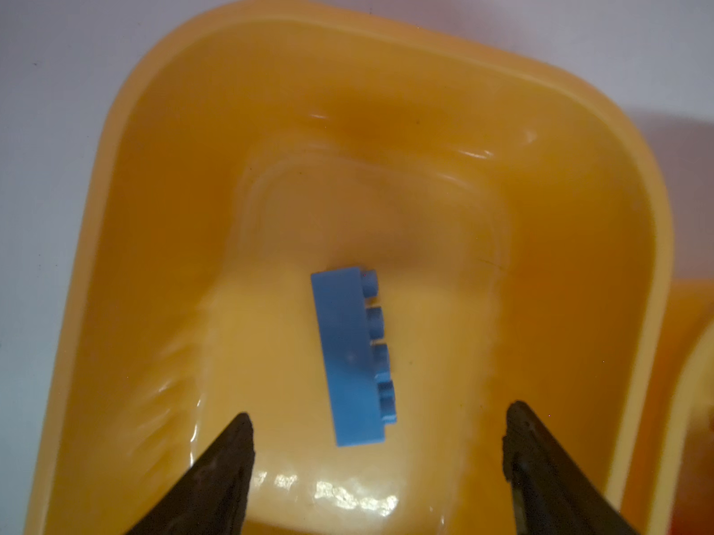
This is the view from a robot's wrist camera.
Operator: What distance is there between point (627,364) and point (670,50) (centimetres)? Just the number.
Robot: 16.6
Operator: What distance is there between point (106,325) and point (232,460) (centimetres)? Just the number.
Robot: 5.5
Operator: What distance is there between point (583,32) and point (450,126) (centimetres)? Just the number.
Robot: 10.7
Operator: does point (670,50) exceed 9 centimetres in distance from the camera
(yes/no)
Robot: Yes
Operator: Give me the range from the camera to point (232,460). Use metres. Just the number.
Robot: 0.077
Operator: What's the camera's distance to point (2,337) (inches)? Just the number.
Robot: 5.8
